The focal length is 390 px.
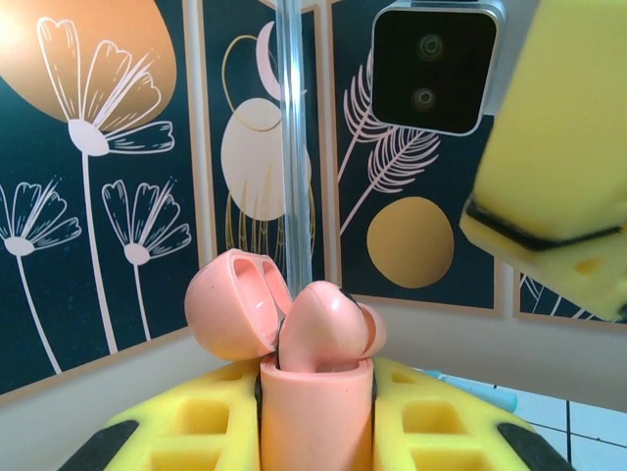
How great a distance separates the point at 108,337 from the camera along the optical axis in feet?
1.755

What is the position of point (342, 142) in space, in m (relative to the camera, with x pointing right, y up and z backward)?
(0.065, 0.199, -0.816)

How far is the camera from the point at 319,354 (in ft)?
0.230

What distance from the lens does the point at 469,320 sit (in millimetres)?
711

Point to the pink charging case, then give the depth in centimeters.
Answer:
(315, 422), 6.5 centimeters

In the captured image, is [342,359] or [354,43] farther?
[354,43]

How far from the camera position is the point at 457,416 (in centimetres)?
6.7

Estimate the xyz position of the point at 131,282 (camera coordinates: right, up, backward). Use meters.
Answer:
(-0.263, -0.065, -0.565)

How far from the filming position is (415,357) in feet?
2.525

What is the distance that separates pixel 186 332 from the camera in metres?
0.647

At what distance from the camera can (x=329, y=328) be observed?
0.069 m

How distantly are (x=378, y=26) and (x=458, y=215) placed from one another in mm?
621

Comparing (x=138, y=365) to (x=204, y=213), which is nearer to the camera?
(x=138, y=365)

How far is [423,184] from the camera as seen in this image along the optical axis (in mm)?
735

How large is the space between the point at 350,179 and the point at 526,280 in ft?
1.251

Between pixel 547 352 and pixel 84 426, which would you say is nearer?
pixel 84 426

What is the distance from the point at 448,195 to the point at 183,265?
48.5cm

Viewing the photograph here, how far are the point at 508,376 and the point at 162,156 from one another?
69.2 cm
